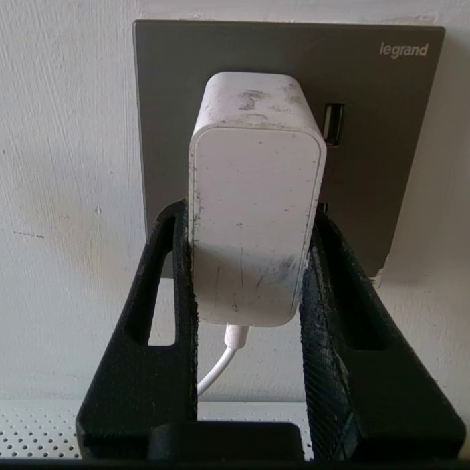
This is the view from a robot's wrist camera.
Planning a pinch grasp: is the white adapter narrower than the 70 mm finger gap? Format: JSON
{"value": true}
